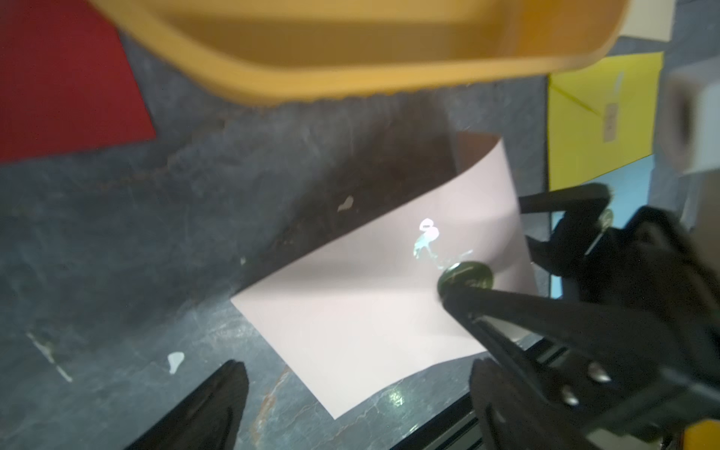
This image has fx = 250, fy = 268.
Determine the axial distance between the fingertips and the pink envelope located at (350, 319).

Something like 40 millimeters.

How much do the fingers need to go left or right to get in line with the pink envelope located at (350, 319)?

Estimate: 4 millimeters to the left.

